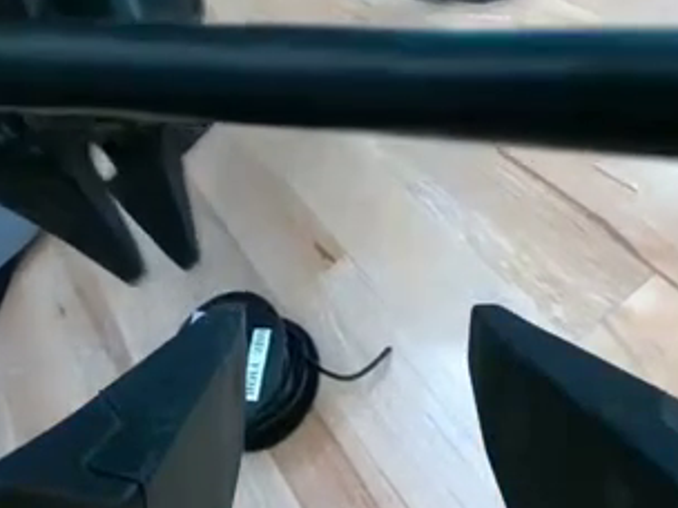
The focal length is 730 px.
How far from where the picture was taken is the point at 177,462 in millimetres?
66

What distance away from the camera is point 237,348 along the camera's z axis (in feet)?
0.30

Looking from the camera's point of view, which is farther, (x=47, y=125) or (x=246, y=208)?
(x=246, y=208)

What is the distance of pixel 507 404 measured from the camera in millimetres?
93

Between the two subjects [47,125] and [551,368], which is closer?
[551,368]

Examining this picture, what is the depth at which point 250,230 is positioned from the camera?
1.331 ft

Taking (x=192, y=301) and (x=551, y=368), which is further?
(x=192, y=301)

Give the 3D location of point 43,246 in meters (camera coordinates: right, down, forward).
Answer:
(-0.208, -0.006, 0.492)

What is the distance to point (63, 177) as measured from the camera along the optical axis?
0.960ft

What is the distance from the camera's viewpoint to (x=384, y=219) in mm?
365

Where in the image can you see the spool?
[255, 373]

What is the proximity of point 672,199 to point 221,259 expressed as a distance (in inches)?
9.03

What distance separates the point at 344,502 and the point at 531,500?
0.23m

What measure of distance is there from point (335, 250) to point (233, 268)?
64 millimetres

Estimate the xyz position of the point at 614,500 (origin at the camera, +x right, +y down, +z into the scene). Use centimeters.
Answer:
(2.6, 2.3, 7.0)

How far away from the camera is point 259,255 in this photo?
39.3 centimetres

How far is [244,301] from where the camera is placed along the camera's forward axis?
341 millimetres

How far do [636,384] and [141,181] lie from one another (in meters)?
0.30
